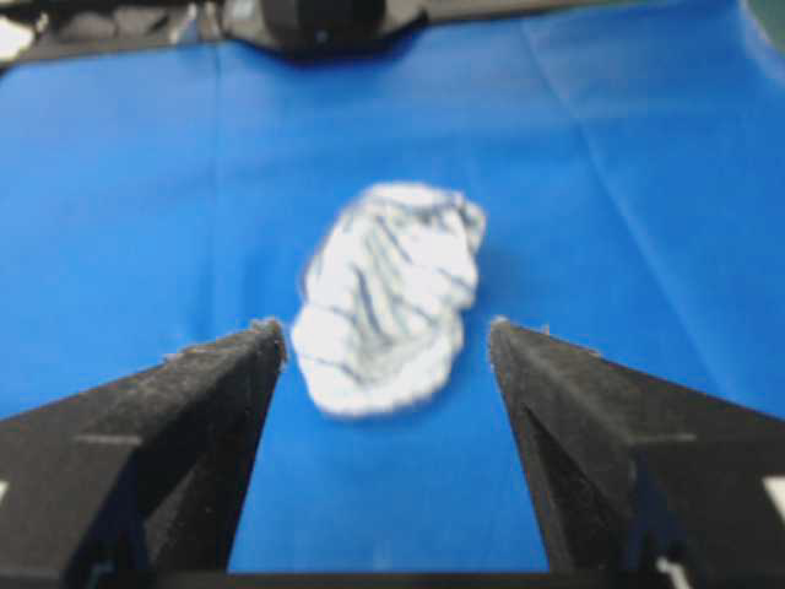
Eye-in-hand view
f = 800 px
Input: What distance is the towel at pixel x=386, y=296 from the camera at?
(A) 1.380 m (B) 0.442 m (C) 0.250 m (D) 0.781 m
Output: (B)
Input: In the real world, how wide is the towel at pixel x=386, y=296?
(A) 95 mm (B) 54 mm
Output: (A)
